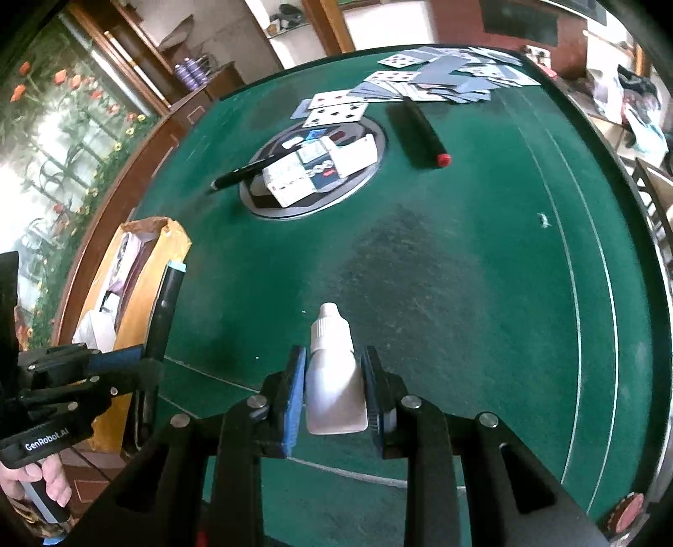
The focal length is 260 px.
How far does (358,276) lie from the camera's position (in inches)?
7.96

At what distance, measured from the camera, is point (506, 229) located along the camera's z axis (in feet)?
0.571

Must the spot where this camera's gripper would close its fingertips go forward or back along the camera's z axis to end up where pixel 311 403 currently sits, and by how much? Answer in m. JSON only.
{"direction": "back", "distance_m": 0.026}

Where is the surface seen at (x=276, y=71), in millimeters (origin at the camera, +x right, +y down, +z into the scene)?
(-360, -1326, 1183)

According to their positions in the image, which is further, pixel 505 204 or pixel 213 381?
pixel 213 381

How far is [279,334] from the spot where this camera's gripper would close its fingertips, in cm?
8.8

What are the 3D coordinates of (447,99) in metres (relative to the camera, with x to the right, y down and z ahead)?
(0.153, -0.249, 0.259)

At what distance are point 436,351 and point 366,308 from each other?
0.060m

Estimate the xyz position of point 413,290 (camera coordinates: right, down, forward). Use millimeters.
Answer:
(58, 4, 183)

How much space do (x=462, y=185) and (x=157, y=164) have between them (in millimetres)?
1395

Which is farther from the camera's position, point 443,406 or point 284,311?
point 284,311

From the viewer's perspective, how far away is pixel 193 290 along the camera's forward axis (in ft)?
0.857

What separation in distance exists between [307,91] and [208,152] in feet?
0.722

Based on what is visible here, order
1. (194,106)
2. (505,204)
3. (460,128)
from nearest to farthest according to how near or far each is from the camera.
(505,204) < (460,128) < (194,106)

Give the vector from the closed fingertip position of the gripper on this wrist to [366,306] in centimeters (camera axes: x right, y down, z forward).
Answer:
(2.3, -2.1, 6.1)

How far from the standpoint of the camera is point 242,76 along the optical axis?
4.121 feet

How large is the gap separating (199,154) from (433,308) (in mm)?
501

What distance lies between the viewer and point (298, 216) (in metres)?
0.249

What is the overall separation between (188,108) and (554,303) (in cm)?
166.8

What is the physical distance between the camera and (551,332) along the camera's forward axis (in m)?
0.133

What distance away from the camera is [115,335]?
9.63 inches

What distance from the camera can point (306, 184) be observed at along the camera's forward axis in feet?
0.798

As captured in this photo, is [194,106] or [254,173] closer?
[254,173]

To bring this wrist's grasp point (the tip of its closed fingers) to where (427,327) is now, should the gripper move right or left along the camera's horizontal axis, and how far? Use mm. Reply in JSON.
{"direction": "right", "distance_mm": 64}

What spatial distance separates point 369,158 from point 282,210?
0.345ft

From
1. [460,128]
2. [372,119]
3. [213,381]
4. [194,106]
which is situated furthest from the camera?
[194,106]

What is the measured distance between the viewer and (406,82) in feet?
0.993
